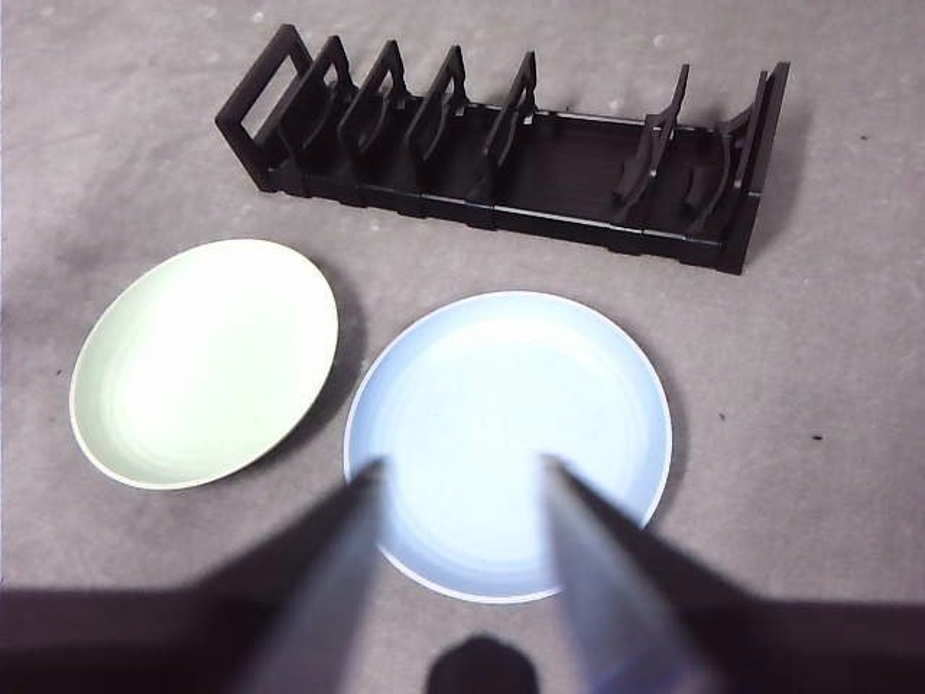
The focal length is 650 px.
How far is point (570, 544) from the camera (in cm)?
10.8
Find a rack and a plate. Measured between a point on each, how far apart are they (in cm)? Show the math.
Rack: pixel (377, 130), depth: about 53.8 cm
Plate: pixel (502, 379), depth: about 44.0 cm
Difference in the image plane: about 22.3 cm
Depth difference = 53.8 - 44.0 = 9.8 cm
Distance = sqrt(difference in the image plane^2 + depth difference^2) = sqrt(22.3^2 + 9.8^2) = 24.4 cm
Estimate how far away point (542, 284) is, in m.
0.472
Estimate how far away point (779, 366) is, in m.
0.408
